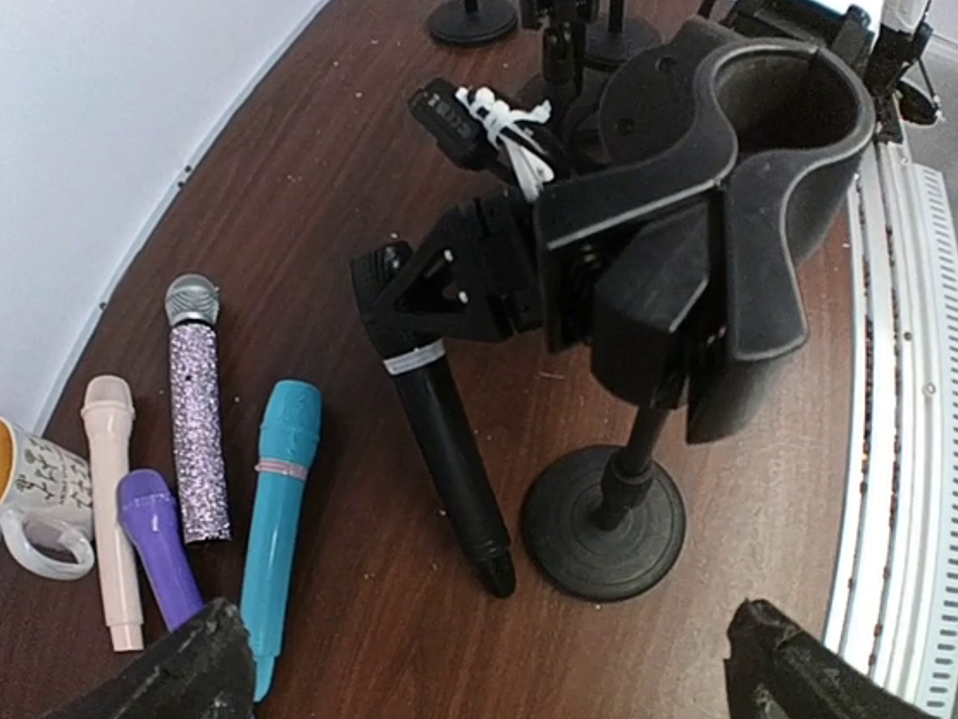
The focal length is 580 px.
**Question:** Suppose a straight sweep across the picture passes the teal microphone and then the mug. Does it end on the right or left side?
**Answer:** left

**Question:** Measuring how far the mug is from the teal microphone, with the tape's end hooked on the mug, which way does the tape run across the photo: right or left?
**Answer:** right

